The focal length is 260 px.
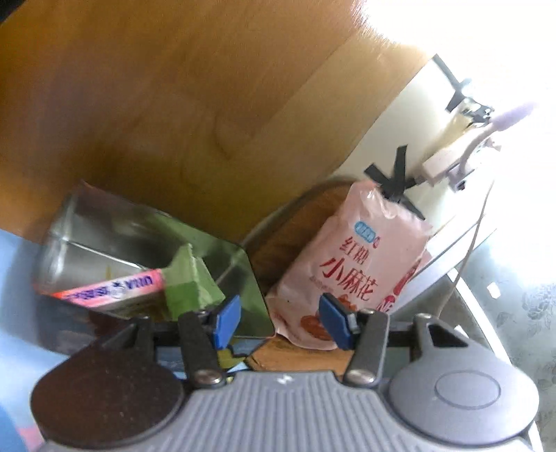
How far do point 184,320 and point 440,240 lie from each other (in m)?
0.58

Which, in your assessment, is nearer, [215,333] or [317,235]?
[215,333]

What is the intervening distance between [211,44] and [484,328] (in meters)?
0.63

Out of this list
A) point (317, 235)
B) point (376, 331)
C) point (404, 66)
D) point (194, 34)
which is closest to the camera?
point (376, 331)

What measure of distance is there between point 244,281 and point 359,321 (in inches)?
6.80

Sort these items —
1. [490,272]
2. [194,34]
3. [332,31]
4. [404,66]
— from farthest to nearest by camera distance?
[490,272] → [404,66] → [332,31] → [194,34]

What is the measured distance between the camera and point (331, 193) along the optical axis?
310 millimetres

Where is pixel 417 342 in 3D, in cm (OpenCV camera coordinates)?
(4.6, 3.5, 7.5)

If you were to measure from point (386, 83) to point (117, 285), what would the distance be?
28.1 cm

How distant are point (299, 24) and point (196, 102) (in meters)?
0.10

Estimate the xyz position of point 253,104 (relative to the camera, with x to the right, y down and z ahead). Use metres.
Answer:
(-0.025, -0.107, 0.186)

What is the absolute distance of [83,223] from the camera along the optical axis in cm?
15.2

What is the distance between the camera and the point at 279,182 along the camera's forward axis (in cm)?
25.9

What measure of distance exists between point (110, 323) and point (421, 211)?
0.48m

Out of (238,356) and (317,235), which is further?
(317,235)

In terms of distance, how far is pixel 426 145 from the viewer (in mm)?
309

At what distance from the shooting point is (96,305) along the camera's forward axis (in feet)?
0.40

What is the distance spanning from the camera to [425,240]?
0.33 m

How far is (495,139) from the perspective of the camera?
0.26m

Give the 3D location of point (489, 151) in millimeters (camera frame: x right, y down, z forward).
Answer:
(316, -135, 289)

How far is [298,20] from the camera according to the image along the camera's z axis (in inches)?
5.65

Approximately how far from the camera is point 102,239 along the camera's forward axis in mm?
162

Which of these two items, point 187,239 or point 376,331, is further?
point 187,239
